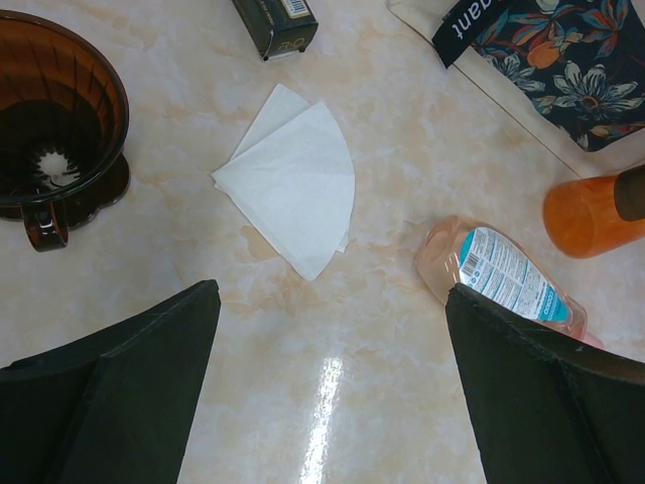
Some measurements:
- How far back from the lens is pixel (177, 408) in m? Round it.
- Roughly 0.11 m
- Distance of pixel (177, 408) relative to pixel (359, 172) in m? Round it.
- Roughly 0.28 m
- In this picture, how far from the camera is pixel (134, 432) in m? Round it.
- Roughly 0.09 m
- Estimate the distance between the camera and pixel (39, 162). In m, please. Round it.
- Roughly 0.27 m
- Measure how far pixel (581, 366) and pixel (206, 223) are from each other. In m, please. Round it.
- Roughly 0.27 m
